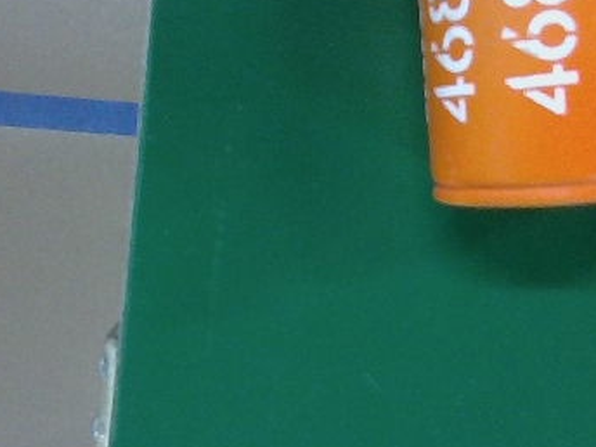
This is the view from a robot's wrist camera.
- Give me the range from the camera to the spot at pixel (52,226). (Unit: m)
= 0.244
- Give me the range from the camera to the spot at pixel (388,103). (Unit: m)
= 0.172
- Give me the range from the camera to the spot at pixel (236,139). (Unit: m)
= 0.172
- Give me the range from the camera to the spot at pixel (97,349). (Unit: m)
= 0.251
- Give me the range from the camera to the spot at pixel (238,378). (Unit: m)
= 0.180
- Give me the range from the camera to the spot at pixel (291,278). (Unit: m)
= 0.177
